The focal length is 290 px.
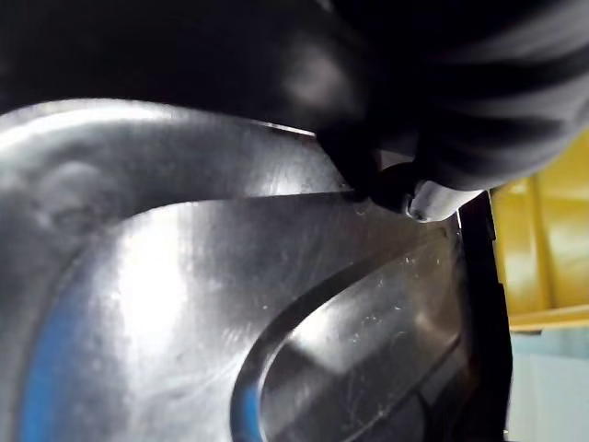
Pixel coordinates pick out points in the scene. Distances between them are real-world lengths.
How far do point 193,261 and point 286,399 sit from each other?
6.4 centimetres

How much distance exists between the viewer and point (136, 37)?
50 mm

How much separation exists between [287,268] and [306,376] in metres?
0.05

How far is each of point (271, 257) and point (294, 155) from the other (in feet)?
0.10

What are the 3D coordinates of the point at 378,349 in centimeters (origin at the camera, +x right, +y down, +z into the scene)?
(3.9, 5.6, 14.5)

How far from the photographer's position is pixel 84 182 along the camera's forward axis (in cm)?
5.3

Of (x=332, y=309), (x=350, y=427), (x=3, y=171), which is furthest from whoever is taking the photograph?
(x=350, y=427)

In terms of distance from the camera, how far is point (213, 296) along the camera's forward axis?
6.9 cm

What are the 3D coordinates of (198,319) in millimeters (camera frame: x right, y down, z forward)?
(-24, 19, 66)

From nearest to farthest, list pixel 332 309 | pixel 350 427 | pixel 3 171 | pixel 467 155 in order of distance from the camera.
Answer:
pixel 3 171 → pixel 467 155 → pixel 332 309 → pixel 350 427

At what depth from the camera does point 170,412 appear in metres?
0.06

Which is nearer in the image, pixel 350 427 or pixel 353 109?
pixel 353 109

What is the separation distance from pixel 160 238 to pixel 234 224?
0.02 m

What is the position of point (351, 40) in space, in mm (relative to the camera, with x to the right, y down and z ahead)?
(11, -44, 65)

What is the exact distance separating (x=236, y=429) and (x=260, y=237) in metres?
0.05

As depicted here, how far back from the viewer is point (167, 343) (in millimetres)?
62

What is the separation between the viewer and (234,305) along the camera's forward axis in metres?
0.07

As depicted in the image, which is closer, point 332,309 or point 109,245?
point 109,245

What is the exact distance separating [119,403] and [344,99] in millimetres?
85

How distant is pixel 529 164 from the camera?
6.2cm

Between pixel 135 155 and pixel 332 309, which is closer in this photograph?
pixel 135 155

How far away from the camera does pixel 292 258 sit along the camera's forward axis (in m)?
0.08

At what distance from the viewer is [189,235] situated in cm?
6.6
